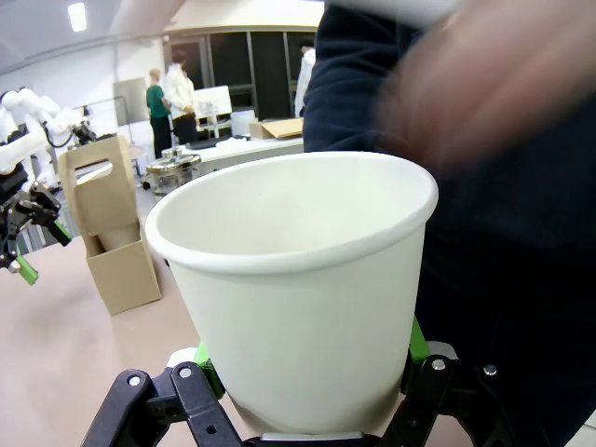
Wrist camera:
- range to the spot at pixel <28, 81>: 4065 mm
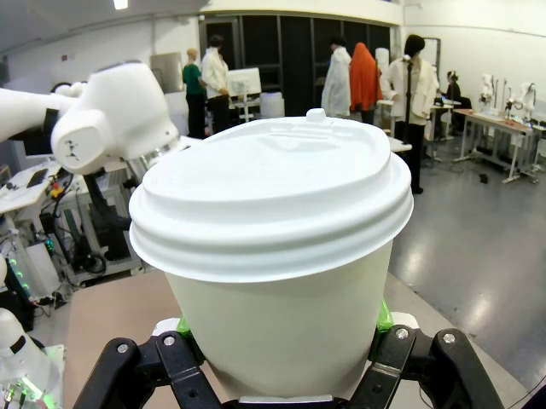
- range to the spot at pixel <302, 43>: 6325 mm
